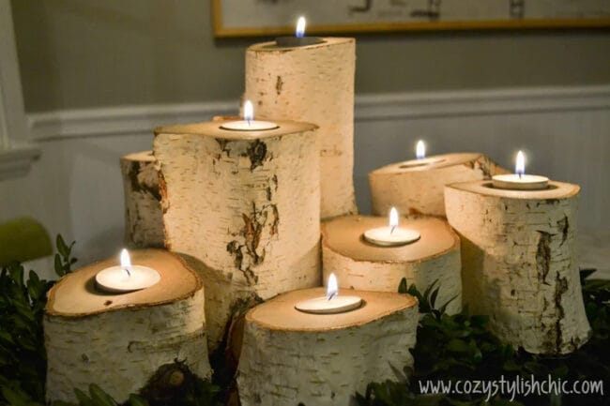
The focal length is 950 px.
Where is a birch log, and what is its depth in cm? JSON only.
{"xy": [242, 211], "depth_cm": 57.7}
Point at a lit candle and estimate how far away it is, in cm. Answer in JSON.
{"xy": [329, 301], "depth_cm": 54.7}
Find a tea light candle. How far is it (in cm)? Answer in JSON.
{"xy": [126, 277], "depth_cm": 56.3}
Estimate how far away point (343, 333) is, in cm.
51.4
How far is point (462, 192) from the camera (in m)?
0.614
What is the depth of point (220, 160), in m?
0.575
